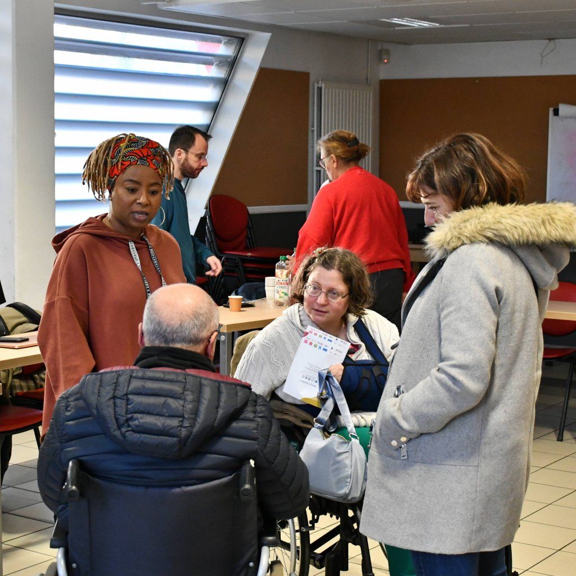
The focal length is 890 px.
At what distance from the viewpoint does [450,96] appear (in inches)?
375

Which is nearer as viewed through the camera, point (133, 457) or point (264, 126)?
point (133, 457)

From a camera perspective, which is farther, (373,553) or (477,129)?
(477,129)

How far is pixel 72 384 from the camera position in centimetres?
238

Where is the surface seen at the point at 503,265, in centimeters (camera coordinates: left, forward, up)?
(-46, 192, 5)

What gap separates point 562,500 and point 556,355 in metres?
1.39

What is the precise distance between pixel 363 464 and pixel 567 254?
0.92 metres

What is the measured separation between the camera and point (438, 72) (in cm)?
959

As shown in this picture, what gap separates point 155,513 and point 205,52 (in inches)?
259

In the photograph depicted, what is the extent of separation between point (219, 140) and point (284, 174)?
3.13 feet

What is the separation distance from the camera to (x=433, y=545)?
198 centimetres

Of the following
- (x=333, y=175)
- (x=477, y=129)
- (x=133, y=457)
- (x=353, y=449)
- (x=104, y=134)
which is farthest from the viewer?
(x=477, y=129)

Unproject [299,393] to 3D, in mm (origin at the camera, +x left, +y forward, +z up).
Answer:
(-37, 2881, -340)

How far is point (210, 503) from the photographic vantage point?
1877 millimetres

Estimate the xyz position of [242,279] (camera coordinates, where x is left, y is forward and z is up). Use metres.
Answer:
(0.39, 7.57, 0.07)

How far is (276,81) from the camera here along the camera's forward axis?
860cm

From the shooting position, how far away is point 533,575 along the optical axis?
11.2 feet

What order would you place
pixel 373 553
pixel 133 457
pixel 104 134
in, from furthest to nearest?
pixel 104 134, pixel 373 553, pixel 133 457

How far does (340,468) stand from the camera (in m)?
2.59

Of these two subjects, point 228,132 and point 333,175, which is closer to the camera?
point 333,175

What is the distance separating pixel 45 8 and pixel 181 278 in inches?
136

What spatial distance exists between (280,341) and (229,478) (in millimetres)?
1144

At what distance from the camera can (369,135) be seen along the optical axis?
9.84 metres
